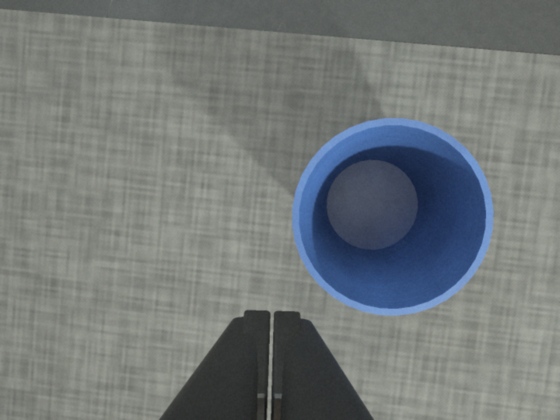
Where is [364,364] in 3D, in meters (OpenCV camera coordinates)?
(0.053, 0.097, 0.316)

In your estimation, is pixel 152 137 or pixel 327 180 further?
pixel 152 137

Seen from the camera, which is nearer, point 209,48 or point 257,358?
point 257,358

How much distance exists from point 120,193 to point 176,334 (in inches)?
3.83

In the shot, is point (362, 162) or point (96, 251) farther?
point (96, 251)

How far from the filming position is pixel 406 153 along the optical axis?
26.4cm

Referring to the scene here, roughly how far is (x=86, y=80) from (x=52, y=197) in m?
0.078

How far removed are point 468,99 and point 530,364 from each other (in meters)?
0.165

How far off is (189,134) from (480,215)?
7.03 inches

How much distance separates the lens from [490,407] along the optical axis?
1.022 ft

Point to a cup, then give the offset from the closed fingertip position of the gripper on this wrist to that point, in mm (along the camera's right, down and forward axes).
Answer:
(392, 216), offset (69, -22, 191)

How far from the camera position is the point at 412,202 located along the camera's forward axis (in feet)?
0.990

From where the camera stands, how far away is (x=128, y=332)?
1.074 feet

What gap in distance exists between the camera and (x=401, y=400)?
316 mm

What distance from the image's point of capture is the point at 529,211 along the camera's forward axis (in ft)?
0.986

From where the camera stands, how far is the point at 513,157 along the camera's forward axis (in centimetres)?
29.9

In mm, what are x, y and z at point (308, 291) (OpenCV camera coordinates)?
(18, 51, 315)

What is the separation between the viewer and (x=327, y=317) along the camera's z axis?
0.316 metres
